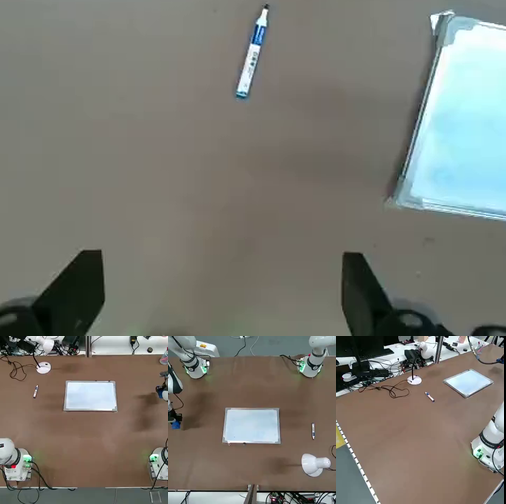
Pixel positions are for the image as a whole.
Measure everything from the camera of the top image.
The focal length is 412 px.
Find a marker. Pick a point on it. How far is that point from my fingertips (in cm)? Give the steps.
Where the fingertips would meet: pixel (225, 258), depth ≈ 15.6 cm
Marker: pixel (251, 55), depth ≈ 58.1 cm
Ahead = object depth − fingertip depth = 58.1 − 15.6 = 42.5 cm
Right of the fingertips ≈ 1.5 cm
Down from the fingertips ≈ -15.1 cm
Distance = √(ahead² + right² + down²) = √(42.5² + 1.5² + (-15.1)²) = 45.1 cm
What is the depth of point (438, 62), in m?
0.59
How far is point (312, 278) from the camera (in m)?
0.68
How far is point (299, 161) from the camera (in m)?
0.63
